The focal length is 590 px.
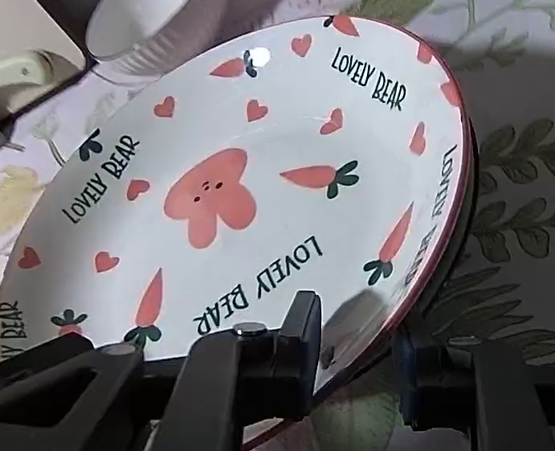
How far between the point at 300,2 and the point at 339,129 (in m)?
0.22

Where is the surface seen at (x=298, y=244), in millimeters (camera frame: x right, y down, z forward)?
(7, 6, 191)

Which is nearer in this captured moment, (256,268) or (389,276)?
(389,276)

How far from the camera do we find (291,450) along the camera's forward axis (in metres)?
0.26

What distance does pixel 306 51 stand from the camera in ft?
0.73

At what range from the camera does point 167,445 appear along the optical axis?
6.8 cm

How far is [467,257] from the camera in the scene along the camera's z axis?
0.842 feet

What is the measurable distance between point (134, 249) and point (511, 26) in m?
0.23

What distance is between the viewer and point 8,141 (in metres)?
0.54

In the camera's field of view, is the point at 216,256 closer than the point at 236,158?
Yes

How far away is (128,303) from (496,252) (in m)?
0.15

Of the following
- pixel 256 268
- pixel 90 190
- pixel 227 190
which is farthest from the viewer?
pixel 90 190

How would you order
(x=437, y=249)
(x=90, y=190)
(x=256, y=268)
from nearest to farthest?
(x=437, y=249) < (x=256, y=268) < (x=90, y=190)

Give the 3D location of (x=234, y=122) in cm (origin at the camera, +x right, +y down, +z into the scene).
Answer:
(-1.8, -4.2, 24.3)

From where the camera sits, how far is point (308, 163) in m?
0.21

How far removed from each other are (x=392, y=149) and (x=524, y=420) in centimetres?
12.8

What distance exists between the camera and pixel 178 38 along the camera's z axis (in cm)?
38.2

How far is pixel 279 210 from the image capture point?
0.20 meters

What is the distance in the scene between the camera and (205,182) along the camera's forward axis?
0.769ft

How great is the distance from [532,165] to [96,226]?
0.20 metres

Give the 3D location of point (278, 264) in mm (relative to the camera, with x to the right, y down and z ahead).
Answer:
(0, 12, 190)

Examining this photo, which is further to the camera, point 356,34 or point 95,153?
point 95,153
